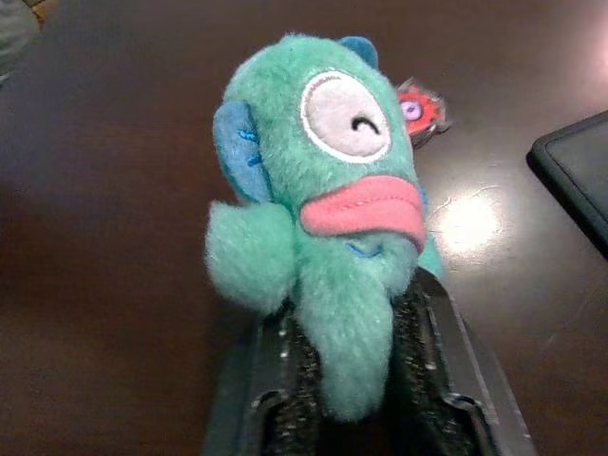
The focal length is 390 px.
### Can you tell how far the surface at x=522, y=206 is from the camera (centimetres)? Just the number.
15.6

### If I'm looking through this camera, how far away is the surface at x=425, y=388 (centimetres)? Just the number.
6.4

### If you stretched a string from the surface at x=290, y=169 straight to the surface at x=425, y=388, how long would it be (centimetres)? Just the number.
5.3

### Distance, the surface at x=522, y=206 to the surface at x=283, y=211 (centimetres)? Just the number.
11.7

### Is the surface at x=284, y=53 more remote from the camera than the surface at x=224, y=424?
Yes.

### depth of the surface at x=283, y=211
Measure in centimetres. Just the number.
8.3

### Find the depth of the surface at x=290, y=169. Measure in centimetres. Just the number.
9.0

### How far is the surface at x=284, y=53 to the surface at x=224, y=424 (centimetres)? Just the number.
7.9

